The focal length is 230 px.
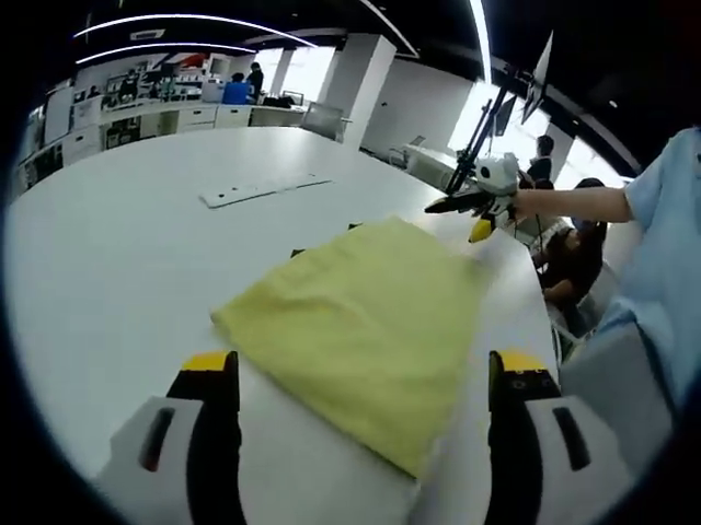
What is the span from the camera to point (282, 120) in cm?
224.9

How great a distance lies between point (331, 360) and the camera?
16.3cm

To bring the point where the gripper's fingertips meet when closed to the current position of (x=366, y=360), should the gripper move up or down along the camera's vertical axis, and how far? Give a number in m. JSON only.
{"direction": "down", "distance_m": 0.034}

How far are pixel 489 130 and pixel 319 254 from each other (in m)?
0.979

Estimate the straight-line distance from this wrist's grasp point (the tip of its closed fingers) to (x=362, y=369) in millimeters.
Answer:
57

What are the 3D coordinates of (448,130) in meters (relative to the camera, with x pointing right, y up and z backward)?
(1.737, 2.525, -3.879)

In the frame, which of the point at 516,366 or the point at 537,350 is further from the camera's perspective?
the point at 537,350

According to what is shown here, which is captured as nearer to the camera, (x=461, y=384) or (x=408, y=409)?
(x=408, y=409)

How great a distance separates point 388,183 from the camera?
0.630 meters

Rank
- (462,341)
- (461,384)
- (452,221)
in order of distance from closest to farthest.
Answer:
(461,384), (462,341), (452,221)

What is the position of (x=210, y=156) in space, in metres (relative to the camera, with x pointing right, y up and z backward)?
(-0.352, 0.235, -0.419)

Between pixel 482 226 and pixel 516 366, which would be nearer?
pixel 516 366

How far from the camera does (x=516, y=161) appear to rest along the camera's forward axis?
0.313 metres

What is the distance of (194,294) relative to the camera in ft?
0.549

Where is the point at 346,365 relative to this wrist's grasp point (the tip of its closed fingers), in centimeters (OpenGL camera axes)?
(-0.9, -3.4, -4.0)

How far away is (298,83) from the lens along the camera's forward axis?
13.538 feet

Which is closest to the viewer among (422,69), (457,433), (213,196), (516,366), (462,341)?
(516,366)

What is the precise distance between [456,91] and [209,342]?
5158mm

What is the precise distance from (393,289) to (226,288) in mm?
178

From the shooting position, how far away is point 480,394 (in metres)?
0.178

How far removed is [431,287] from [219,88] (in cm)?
262.8

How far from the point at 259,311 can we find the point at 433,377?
6.45 inches

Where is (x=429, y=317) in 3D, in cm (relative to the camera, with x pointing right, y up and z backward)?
(7.6, -6.7, -24.2)

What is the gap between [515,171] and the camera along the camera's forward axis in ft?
1.055

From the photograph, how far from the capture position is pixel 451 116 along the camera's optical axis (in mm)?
3729

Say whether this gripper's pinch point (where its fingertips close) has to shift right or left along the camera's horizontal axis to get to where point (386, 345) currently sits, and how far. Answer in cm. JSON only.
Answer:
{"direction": "right", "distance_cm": 2.4}

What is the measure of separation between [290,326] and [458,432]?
172 millimetres
